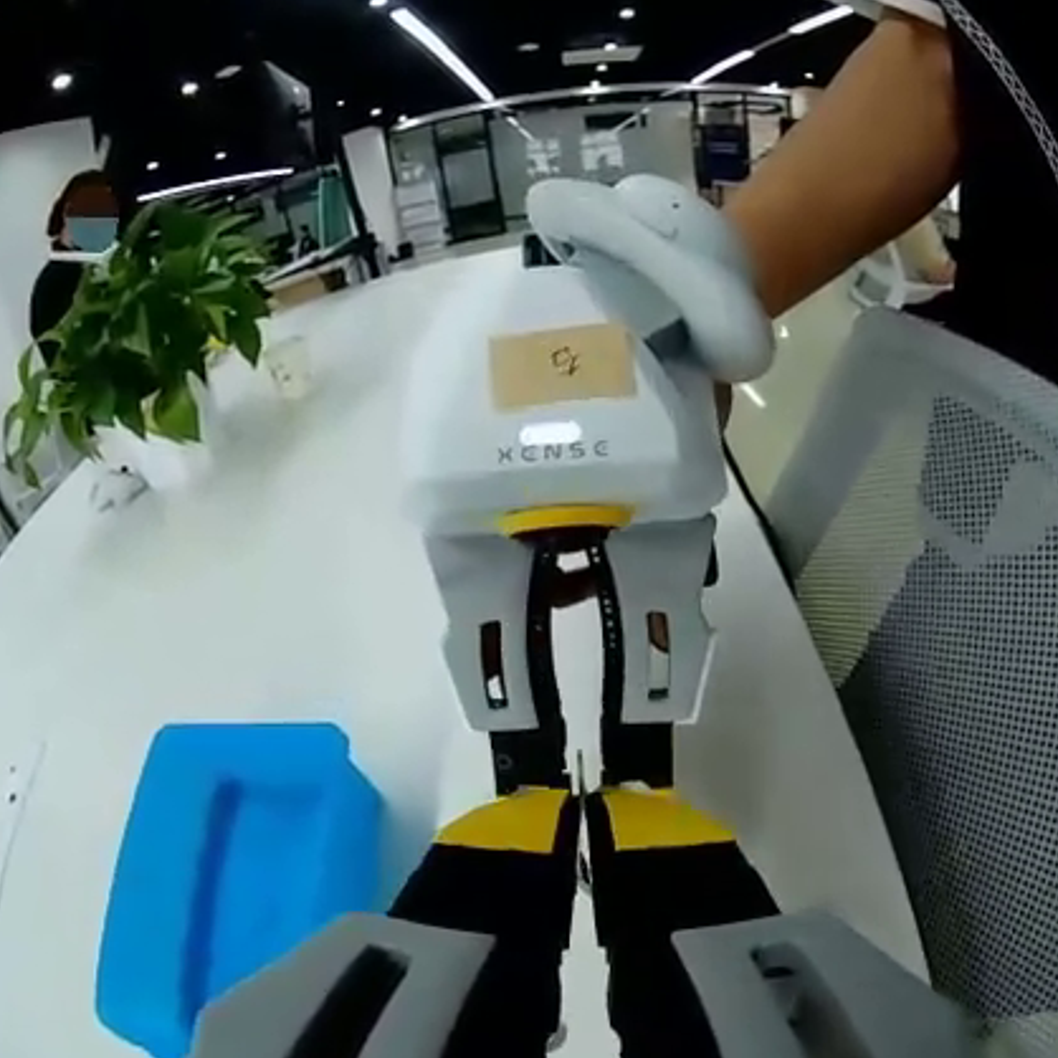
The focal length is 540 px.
Question: If you had to point to where the blue container seen at 251,831 is, would you point right or left of centre?
Answer: Left

Question: To drag the blue container seen at 251,831 toward the middle of the image, which side of it do you hold, left or right?
Answer: Right

